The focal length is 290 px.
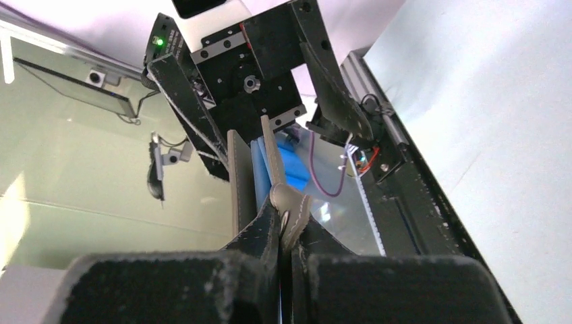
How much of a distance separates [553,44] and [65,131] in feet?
5.161

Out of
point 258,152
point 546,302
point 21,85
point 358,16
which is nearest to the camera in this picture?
point 258,152

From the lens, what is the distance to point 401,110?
560mm

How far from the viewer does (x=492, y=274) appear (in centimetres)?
34.7

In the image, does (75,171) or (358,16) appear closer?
(358,16)

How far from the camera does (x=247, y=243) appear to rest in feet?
0.268

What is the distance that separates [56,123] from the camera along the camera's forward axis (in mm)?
1218

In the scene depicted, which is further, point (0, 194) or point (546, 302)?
point (0, 194)

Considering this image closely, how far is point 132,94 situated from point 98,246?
1336mm

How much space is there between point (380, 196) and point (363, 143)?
0.358 ft

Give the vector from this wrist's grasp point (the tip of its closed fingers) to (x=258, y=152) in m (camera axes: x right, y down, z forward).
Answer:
(-0.016, -0.023, 0.015)

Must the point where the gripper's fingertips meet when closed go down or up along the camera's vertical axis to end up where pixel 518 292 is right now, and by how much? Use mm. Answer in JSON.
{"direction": "down", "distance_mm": 126}

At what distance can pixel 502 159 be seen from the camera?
0.370 m

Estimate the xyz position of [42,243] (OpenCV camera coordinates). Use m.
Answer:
(-1.403, 0.456, 1.637)

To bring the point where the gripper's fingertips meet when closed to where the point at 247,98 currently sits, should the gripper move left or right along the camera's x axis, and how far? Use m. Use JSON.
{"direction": "left", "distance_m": 0.034}

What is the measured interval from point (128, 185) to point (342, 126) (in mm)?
1521

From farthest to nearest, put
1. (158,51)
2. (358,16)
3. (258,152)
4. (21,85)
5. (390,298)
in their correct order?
(21,85), (358,16), (158,51), (258,152), (390,298)

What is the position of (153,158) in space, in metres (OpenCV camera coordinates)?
(-0.358, -0.013, 0.767)

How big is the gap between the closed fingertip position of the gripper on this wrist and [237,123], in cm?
11.9

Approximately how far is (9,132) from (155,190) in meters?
0.979

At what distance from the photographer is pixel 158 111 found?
2.928 ft

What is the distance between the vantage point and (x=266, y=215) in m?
0.107

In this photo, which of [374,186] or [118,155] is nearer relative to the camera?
[374,186]

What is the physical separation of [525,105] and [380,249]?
0.297m

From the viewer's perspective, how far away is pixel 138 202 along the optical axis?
1552 millimetres

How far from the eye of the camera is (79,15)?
0.662 m

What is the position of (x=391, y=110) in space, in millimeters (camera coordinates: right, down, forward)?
(211, -108, 592)
